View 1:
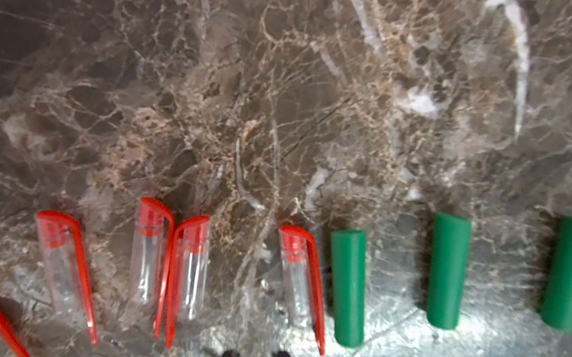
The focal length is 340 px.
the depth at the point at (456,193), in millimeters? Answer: 137mm
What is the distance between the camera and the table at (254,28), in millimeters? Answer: 117mm
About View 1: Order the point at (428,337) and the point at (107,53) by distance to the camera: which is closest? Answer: the point at (107,53)
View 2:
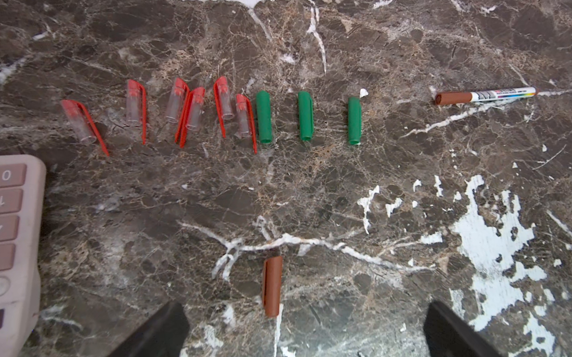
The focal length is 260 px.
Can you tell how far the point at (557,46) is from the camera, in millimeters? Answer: 318mm
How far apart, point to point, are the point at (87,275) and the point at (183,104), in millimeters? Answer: 138mm
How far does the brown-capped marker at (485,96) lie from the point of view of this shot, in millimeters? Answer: 273mm
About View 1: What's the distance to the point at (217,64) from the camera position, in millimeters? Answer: 117mm
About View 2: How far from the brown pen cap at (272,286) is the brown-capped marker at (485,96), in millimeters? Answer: 290mm
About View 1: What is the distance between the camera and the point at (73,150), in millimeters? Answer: 116mm
